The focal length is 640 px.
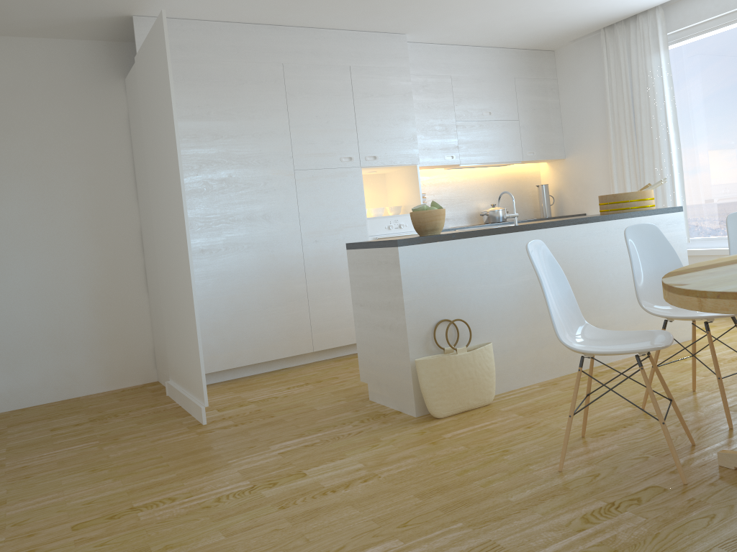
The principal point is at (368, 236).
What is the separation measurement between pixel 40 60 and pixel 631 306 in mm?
4579

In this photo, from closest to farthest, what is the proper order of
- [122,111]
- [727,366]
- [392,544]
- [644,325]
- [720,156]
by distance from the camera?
1. [392,544]
2. [727,366]
3. [644,325]
4. [122,111]
5. [720,156]

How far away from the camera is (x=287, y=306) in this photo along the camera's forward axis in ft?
16.3

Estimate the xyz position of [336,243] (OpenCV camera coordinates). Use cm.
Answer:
(-26, 6, 520)

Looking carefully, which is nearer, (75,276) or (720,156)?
(75,276)

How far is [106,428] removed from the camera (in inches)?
150

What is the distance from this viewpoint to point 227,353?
186 inches

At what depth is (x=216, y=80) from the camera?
188 inches

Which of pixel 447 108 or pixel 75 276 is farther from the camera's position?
pixel 447 108

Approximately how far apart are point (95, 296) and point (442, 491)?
3439 millimetres

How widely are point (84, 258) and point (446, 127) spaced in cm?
335

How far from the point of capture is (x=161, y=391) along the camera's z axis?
4.67 meters

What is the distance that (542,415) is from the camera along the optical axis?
3181mm

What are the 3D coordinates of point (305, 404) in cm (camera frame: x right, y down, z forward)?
(-38, 103, 388)

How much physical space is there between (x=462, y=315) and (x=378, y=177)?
2.76 meters

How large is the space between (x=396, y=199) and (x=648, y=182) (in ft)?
7.54

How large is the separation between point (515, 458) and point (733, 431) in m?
0.94

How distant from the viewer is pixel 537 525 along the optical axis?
6.81 ft

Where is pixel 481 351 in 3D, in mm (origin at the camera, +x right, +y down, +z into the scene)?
(611, 626, 3435)

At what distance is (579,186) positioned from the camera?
6650 mm

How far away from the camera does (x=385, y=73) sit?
5.49 meters

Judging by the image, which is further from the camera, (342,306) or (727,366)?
(342,306)

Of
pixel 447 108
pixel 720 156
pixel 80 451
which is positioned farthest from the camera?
pixel 447 108
